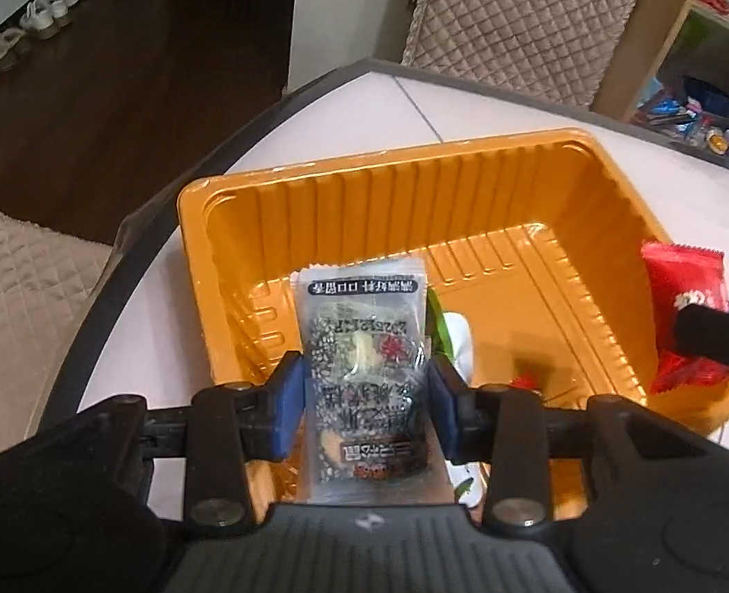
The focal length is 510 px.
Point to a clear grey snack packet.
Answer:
[365, 356]

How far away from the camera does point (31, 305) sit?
1.947 ft

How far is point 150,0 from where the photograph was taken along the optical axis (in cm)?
176.4

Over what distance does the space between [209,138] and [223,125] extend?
0.222ft

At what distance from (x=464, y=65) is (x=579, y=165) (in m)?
0.79

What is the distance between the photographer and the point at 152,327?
0.28 meters

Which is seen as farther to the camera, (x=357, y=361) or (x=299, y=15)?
(x=299, y=15)

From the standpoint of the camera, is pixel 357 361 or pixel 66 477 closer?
pixel 66 477

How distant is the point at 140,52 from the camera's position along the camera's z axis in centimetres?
155.4

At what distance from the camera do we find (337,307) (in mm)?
158

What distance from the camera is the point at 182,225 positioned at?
0.23 m

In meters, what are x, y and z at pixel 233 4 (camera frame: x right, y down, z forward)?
(-0.536, -1.164, 1.783)

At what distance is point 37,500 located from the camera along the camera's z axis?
5.8cm

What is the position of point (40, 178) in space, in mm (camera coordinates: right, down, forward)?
(-914, -308, 1211)

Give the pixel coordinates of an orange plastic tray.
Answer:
(382,176)

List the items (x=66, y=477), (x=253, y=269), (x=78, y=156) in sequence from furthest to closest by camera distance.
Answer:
(x=78, y=156) > (x=253, y=269) > (x=66, y=477)

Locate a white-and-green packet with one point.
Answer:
(461, 349)

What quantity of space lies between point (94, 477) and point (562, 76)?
113.4cm

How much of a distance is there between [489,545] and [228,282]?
0.21 meters

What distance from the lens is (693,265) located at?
7.30 inches

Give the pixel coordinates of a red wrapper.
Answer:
(527, 380)
